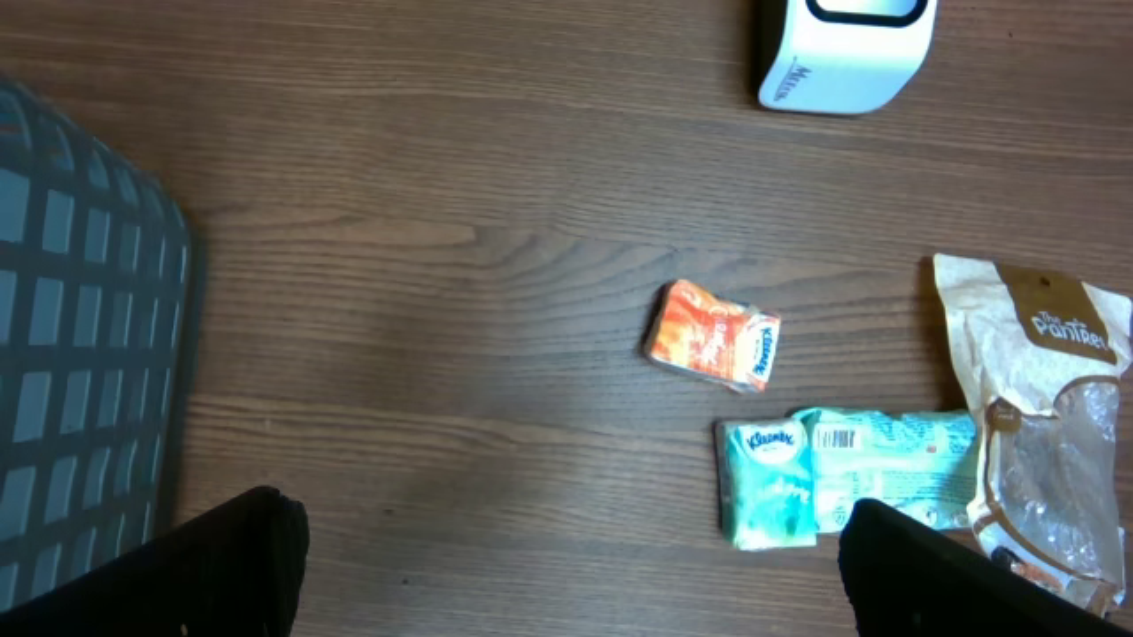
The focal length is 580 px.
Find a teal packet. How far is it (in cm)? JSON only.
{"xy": [762, 448], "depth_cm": 34.6}
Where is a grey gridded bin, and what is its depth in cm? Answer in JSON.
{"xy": [96, 246], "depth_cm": 24.3}
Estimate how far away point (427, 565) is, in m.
0.357
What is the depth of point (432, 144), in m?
0.379
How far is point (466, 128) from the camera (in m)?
0.381
